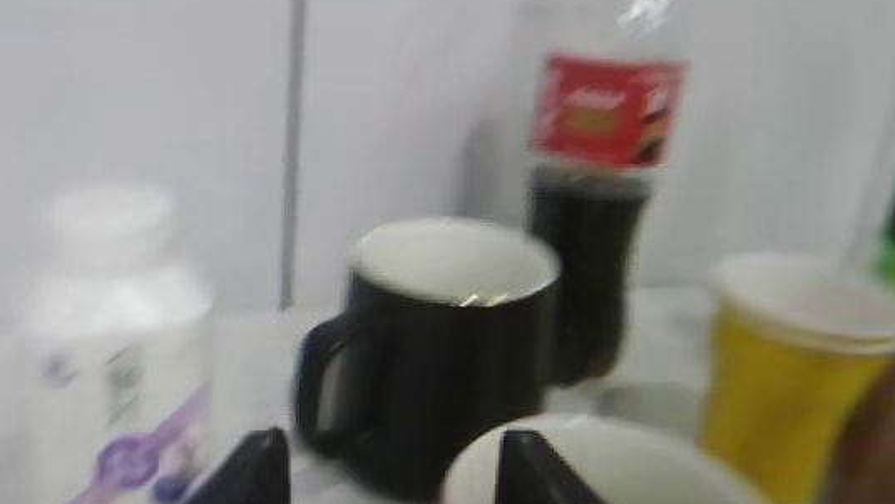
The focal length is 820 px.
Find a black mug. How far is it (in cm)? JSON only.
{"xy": [437, 342], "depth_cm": 29.4}
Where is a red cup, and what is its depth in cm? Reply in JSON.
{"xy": [683, 501], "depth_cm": 21.7}
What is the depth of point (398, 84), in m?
0.438
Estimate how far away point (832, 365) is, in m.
0.296
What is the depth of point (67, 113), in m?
0.398
